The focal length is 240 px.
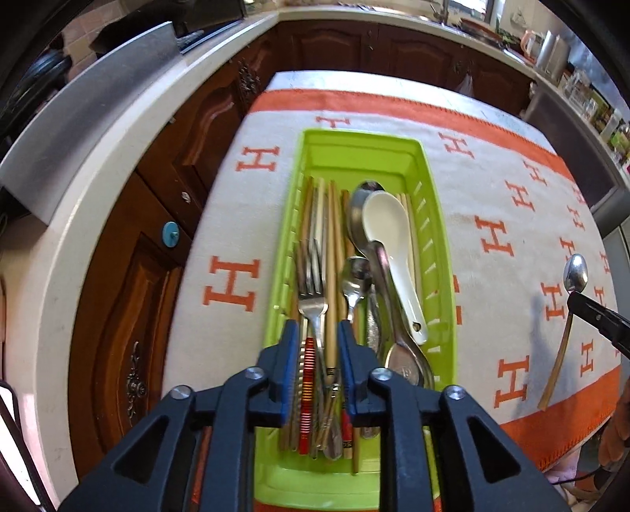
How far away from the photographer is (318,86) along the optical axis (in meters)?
0.333

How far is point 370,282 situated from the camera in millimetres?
174

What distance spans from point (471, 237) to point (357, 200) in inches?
5.01

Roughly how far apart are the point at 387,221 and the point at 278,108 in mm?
251

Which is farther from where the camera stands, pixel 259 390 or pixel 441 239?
pixel 441 239

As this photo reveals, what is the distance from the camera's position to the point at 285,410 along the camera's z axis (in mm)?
68

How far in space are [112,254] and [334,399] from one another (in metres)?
0.254

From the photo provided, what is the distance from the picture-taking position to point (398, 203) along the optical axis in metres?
0.190

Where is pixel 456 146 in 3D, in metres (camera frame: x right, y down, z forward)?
(0.198, -0.168, 0.264)

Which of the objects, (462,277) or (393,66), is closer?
(462,277)

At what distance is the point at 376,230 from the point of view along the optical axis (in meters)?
0.187

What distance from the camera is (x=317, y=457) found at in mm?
136

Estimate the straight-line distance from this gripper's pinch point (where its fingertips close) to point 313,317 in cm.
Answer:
4.5

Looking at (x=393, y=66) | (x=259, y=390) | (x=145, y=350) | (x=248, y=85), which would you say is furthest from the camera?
(x=393, y=66)

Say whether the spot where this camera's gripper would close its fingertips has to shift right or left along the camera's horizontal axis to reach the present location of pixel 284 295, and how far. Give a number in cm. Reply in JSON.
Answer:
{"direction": "left", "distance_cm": 1.9}

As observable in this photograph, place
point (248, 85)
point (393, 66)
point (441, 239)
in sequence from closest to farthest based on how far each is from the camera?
point (441, 239)
point (248, 85)
point (393, 66)

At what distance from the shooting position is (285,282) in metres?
0.164

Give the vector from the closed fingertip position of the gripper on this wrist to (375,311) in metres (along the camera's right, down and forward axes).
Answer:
(0.045, -0.003, 0.043)

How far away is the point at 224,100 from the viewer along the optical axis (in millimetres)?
386

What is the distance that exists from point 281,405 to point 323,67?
102.6 cm

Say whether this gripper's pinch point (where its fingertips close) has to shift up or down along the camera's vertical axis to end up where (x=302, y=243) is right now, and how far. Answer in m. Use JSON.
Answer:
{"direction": "up", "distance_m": 0.055}

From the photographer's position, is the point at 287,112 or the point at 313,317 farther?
the point at 287,112

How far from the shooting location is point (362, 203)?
0.189m

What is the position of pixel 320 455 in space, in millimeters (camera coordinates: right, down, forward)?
(5, 136, 138)

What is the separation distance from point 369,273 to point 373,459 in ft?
0.469

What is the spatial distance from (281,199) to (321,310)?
0.117 m

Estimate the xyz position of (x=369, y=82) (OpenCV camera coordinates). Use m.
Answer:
(0.102, -0.340, 0.344)
